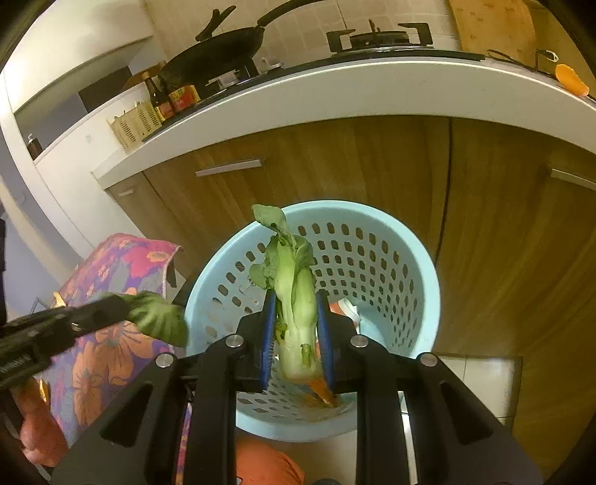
Prompt: hey which is further back, point (348, 160) or point (183, 164)
Reply in plain English.
Response: Probably point (183, 164).

Prompt: Camera-to-blue basket at pixel (417, 261) range? I need it in mm. Reply in plain English.
Response: The camera is 189 mm from the blue basket at pixel (417, 261).

Prompt: Which is nearer to the camera, would you say: the bok choy at pixel (294, 295) or the flowered tabletop at pixel (112, 269)? Reply in plain English.
Response: That would be the bok choy.

